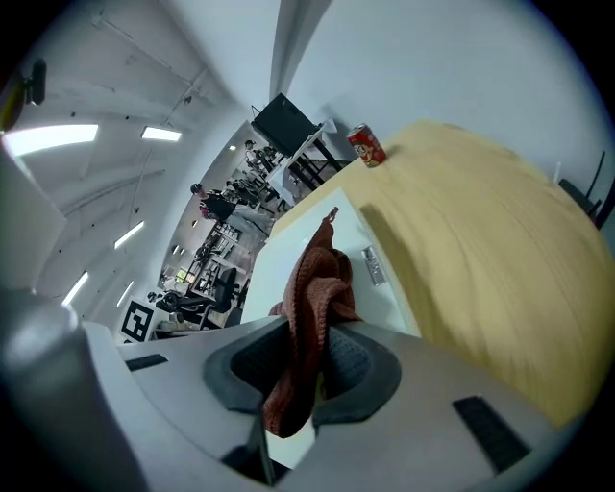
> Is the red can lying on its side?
No, the red can is standing upright.
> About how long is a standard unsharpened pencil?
A standard unsharpened pencil is about 19 centimetres long.
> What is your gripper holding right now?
A reddish-brown knitted cloth
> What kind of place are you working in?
I'm in a large indoor workspace with white walls, bright ceiling lights and a light wooden tabletop in front of me.
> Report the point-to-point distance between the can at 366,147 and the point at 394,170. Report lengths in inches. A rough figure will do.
3 in.
